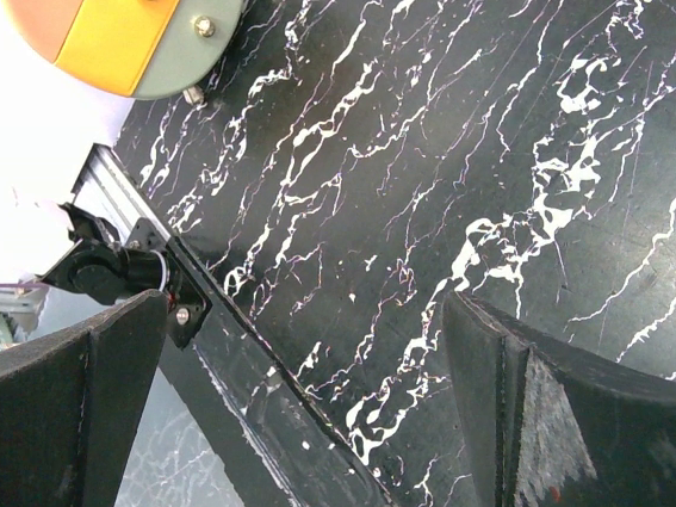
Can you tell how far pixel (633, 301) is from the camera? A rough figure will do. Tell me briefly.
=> Estimated at 29 cm.
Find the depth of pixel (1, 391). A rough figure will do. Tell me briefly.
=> The camera is 7 cm from pixel (1, 391).
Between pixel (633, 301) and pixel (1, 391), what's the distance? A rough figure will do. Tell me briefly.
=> Around 32 cm, point to point.
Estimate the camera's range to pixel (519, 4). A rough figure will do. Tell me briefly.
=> 36 cm or so.
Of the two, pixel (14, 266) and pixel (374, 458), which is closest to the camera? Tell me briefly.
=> Pixel (374, 458).
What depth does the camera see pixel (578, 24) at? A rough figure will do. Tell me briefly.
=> Estimated at 33 cm.
